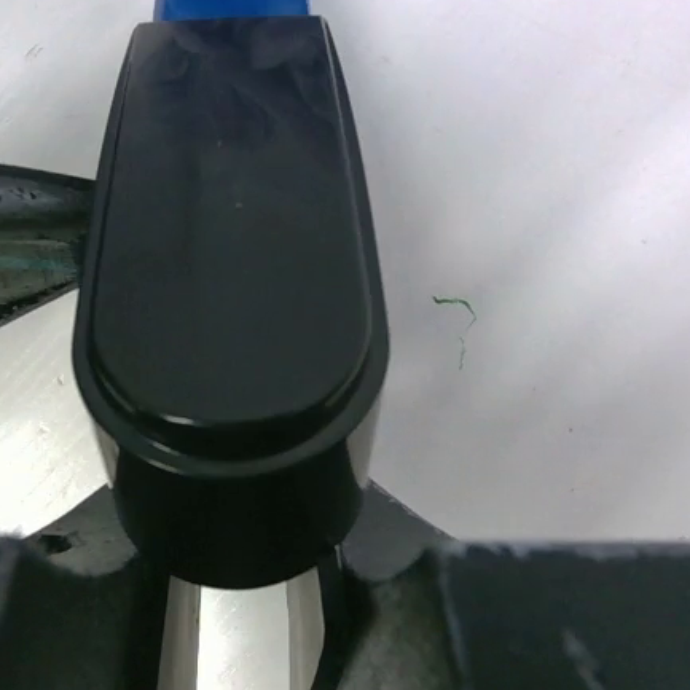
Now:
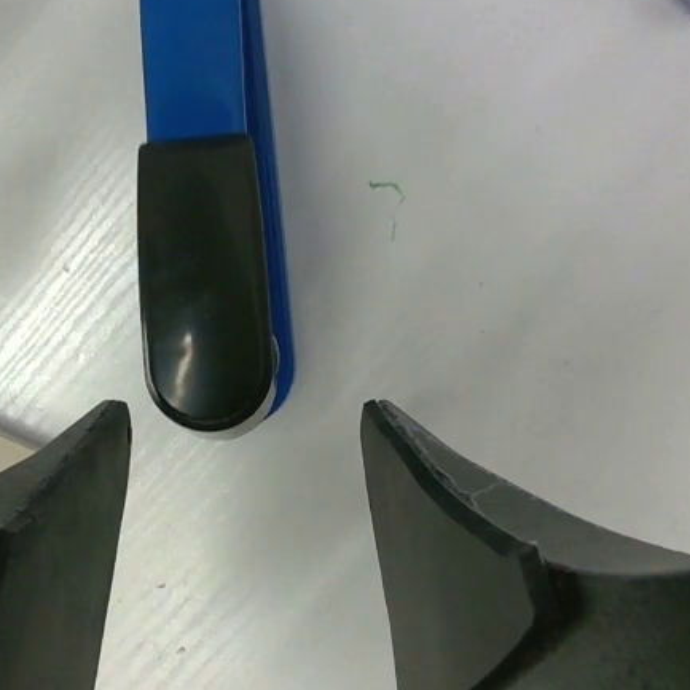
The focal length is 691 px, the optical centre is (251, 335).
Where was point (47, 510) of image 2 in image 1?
on the gripper
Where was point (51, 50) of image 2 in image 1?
[65, 126]
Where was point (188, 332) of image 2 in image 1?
moved
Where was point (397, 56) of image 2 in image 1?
[472, 149]
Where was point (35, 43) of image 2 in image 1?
[47, 118]
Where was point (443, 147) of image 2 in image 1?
[527, 258]
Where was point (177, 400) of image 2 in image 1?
moved
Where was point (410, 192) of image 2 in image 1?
[484, 310]
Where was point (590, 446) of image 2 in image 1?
out of view
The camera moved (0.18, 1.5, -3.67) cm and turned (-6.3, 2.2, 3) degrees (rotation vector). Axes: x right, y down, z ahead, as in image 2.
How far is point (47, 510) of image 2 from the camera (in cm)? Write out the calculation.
In image 1: it moves with the camera, so can't triangulate
Estimated depth ≈ 8.8 cm
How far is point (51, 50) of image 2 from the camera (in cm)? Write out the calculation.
In image 1: (65, 126)
Lens distortion: small
Without the rotation = (65, 126) rotated by (6.3, -2.2, -3) degrees = (15, 48)
Disparity in x = 15 − 51 = -36 px
Pixels from centre = 15 − 251 = -236 px
Depth = (focal length × move right − pixels from centre × move ahead) ÷ disparity = (691 × 0.18 − (-236) × (-3.67)) ÷ (-36) = (124.38 − 866.12) ÷ (-36) = -741.74 ÷ (-36) = 20.6 cm
